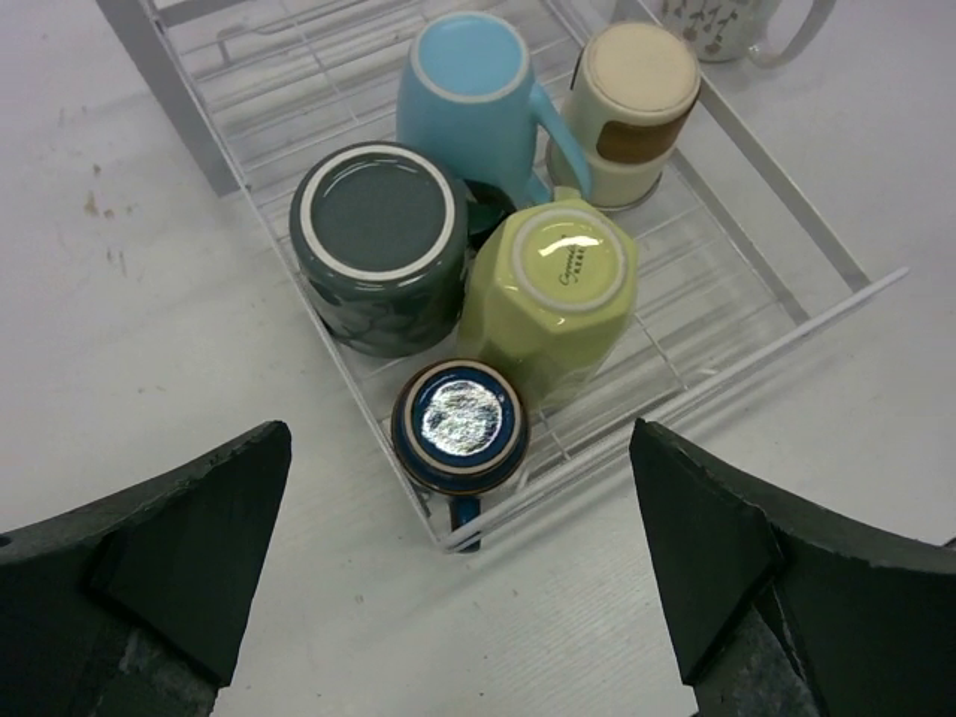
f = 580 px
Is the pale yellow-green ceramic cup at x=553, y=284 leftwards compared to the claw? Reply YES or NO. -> NO
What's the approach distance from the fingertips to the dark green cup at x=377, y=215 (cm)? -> 14.8cm in the pointing direction.
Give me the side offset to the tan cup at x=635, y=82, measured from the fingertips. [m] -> 0.087m right.
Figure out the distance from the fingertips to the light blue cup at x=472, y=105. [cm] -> The gap is 18.7cm.
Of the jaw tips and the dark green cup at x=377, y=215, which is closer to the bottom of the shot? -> The jaw tips are closer to the bottom edge than the dark green cup at x=377, y=215.
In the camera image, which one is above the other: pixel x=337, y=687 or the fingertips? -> The fingertips appear above pixel x=337, y=687 in the camera image.
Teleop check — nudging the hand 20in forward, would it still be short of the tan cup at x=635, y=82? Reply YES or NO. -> NO
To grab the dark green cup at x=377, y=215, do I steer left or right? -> The answer is left.
